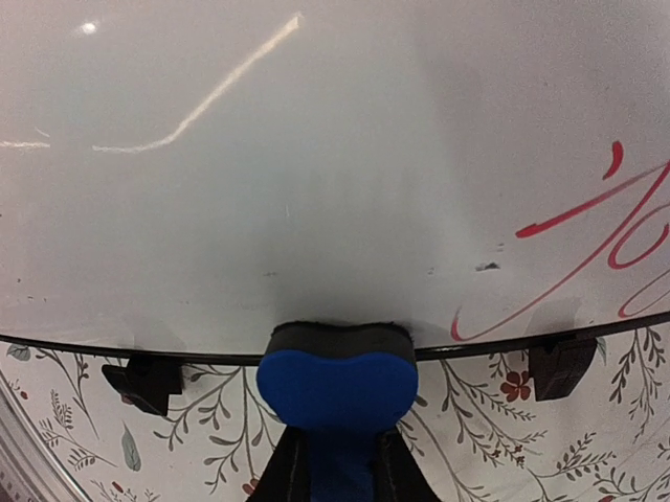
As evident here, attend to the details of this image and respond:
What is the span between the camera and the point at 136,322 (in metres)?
0.095

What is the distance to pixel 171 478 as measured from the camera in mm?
142

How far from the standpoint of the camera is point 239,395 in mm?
136

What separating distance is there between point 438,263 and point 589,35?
0.173 ft

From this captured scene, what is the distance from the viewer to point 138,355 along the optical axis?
11.4 cm

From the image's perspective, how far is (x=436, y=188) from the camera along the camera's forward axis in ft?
0.198

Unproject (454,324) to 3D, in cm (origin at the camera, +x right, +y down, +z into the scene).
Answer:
(3.1, 2.0, 9.0)

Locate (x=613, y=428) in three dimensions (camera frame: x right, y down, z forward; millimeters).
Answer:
(128, 83, 116)

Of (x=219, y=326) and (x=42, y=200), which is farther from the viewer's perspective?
(x=219, y=326)

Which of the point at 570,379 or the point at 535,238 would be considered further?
the point at 570,379

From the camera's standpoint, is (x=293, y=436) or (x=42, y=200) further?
(x=293, y=436)

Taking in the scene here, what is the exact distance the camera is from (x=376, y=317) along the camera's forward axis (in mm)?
88

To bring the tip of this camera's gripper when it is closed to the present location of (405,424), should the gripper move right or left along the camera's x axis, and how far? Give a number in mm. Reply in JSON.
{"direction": "right", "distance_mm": 26}

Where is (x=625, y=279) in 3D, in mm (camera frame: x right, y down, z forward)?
(77, 8, 74)

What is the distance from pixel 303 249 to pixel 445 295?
3.5 cm

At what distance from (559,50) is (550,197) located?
28 millimetres

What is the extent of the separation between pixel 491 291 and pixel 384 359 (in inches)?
1.18

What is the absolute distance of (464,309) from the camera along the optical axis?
0.085 metres

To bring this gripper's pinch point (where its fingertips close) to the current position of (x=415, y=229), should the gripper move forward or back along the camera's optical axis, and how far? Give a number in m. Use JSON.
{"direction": "back", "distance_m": 0.026}

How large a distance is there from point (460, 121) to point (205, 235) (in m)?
0.053

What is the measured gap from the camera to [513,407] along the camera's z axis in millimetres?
123

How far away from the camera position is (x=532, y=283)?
0.076 m

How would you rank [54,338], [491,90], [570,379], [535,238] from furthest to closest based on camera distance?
[54,338]
[570,379]
[535,238]
[491,90]

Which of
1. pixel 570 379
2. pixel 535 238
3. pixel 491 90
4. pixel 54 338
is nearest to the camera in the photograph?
pixel 491 90

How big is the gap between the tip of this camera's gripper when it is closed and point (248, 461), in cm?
7.2

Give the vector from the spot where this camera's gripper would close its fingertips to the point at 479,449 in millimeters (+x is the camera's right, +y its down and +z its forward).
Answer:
(58, 31, 31)

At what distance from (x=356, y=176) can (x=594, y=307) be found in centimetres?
8.0
